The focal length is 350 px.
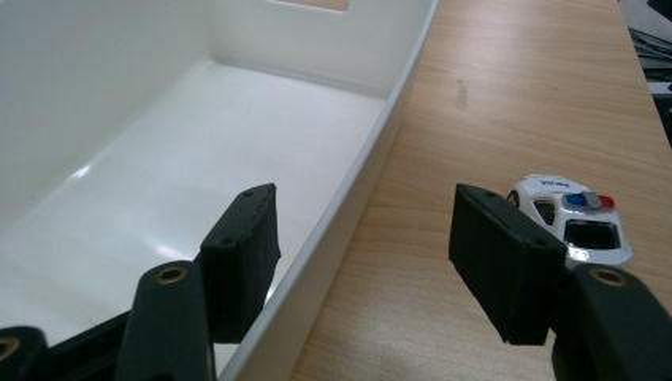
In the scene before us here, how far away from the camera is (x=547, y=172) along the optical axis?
0.217 meters

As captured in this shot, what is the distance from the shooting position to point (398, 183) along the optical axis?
213 mm

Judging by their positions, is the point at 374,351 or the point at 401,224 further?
the point at 401,224

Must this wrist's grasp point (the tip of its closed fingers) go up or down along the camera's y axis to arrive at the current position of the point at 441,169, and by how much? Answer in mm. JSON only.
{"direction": "up", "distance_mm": 20}

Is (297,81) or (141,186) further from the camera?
(297,81)

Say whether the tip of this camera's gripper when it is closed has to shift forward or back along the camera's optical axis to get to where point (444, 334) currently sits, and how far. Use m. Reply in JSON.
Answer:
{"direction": "forward", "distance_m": 0.044}

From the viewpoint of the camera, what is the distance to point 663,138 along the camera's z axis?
0.768 feet

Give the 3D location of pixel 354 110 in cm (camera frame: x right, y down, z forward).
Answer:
(1.4, -6.0, 25.9)

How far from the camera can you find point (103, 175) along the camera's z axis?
0.221 meters

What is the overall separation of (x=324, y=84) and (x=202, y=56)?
112 millimetres

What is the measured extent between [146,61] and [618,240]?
30.7 centimetres

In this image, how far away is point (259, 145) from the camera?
0.236 meters

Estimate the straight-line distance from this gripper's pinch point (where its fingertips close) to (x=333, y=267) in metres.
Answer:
0.047

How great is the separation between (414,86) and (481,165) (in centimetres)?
9.3

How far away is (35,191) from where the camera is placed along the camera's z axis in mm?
204

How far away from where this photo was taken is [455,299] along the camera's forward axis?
16.6 centimetres

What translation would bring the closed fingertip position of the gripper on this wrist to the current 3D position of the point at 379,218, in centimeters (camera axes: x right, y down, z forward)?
(1.6, 1.0, 8.4)

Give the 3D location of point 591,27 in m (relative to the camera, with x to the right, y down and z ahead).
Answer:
(0.251, -0.158, 0.334)

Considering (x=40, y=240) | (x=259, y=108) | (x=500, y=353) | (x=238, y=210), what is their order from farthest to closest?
(x=259, y=108)
(x=40, y=240)
(x=500, y=353)
(x=238, y=210)

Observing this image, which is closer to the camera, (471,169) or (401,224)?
(401,224)

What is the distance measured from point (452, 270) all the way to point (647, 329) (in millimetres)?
121

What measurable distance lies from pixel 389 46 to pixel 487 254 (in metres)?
0.205

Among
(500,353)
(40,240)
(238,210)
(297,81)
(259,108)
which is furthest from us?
(297,81)

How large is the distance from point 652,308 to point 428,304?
111 millimetres

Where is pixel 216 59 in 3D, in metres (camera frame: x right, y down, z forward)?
(-0.105, -0.115, 0.304)

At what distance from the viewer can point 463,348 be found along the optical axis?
152mm

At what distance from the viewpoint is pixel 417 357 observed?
150 mm
